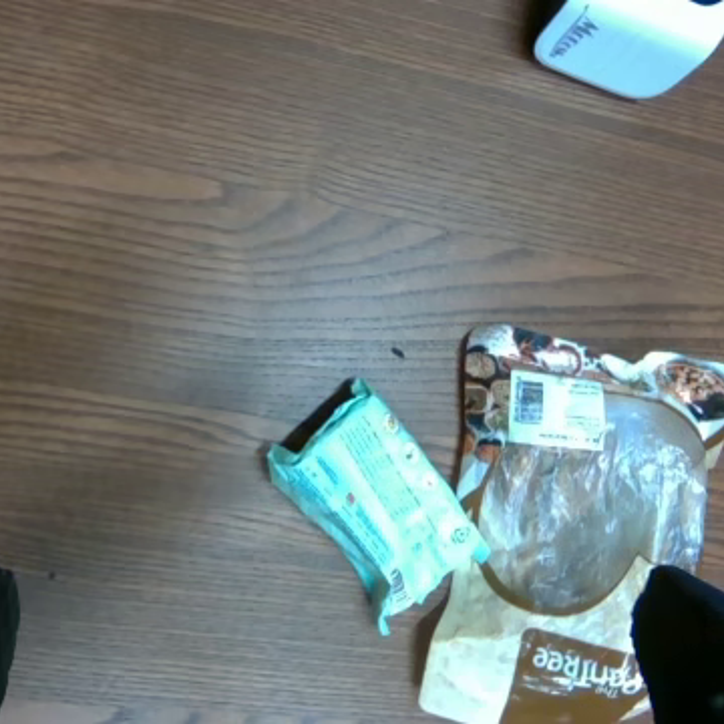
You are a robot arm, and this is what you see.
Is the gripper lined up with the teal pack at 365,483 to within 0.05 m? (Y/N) N
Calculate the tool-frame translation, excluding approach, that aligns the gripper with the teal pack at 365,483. right by 0.023 m, then down by 0.132 m
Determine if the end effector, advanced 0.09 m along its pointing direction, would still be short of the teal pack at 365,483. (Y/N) Y
